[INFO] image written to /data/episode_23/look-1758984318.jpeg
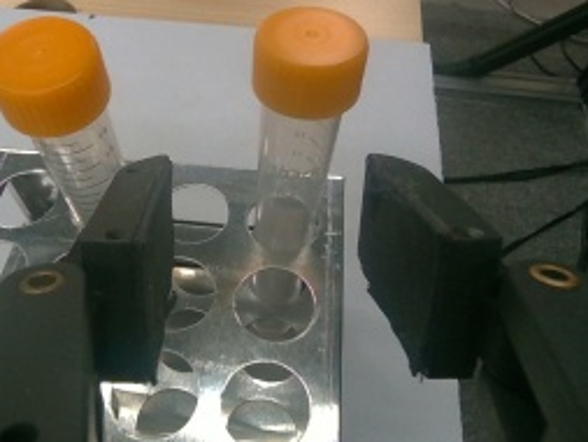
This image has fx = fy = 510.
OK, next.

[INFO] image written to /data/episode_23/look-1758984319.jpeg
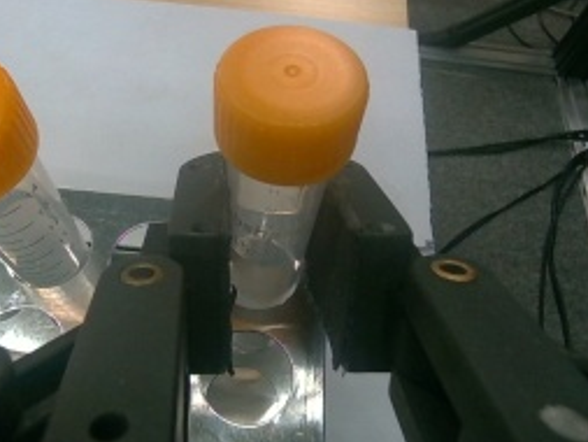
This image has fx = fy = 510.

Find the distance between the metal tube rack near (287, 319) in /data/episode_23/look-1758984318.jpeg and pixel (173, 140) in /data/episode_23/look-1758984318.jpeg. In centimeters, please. The distance is about 14.7 cm.
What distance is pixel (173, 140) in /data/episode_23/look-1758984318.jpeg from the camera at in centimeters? Roughly 24.0 cm.
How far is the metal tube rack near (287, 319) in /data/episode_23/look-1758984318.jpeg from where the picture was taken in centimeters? Estimated at 12.0 cm.
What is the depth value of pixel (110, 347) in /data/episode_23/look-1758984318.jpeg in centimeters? Somewhere near 7.7 cm.
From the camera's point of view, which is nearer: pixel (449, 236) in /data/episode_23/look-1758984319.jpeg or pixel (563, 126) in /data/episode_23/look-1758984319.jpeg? That's pixel (449, 236) in /data/episode_23/look-1758984319.jpeg.
